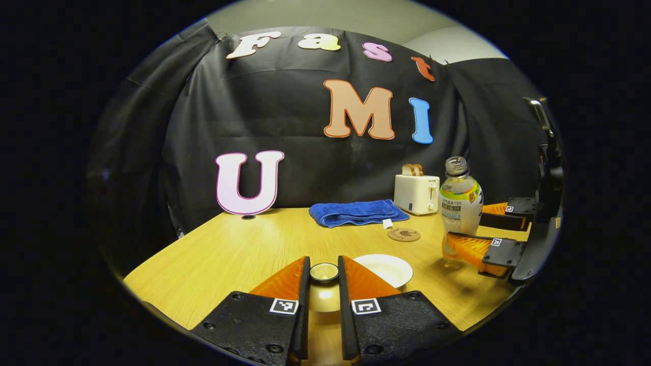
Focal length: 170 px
### how far away is the spot at (426,285) from the camera in this shot
Say it as you would aloud.
sixteen centimetres

### Which one's further back, the lid at pixel (324,273) or the coaster at pixel (403,234)?
the coaster

### From the camera's viewpoint, is the spot at (259,276) closer in than the spot at (227,235)? Answer yes or no.
yes

### Depth estimate for the spot at (365,205), please. Say it as you would aloud.
fifty-nine centimetres

### Find the distance between the spot at (269,219) and the camera. Say it as you would aloud.
fifty-four centimetres

### Find the depth of the spot at (343,225). Say it as you would aloud.
forty-eight centimetres

